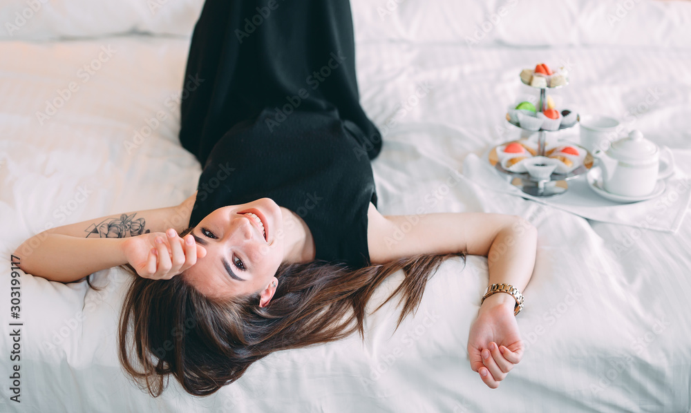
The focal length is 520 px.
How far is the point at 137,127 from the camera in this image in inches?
60.7

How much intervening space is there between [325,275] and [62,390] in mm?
539

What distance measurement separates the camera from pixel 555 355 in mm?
961

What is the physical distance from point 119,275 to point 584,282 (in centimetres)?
92

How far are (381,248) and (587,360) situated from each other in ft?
1.48

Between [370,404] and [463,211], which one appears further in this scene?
[463,211]

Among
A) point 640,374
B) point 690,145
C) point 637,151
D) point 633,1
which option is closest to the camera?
point 640,374

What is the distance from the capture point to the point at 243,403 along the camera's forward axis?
0.96 m

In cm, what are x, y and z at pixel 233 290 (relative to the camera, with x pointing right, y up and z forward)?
(-21, -16, 97)

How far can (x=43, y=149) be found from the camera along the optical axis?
4.52 ft

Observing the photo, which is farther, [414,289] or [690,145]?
[690,145]

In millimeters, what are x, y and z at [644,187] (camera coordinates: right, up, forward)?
(700, 45, 1226)

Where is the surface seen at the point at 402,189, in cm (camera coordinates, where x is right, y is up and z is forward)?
(15, 4, 135)

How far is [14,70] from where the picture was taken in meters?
1.70

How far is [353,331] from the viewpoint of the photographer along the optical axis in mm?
983

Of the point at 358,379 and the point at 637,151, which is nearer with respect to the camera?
the point at 358,379

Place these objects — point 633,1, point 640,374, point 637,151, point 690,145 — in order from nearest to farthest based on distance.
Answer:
point 640,374 < point 637,151 < point 690,145 < point 633,1

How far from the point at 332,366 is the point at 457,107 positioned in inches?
37.7

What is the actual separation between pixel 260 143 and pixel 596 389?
89cm

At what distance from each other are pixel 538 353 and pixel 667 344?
0.23 meters

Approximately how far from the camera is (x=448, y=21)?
74.7 inches

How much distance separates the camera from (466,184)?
1.32m

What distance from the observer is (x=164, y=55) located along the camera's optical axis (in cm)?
181
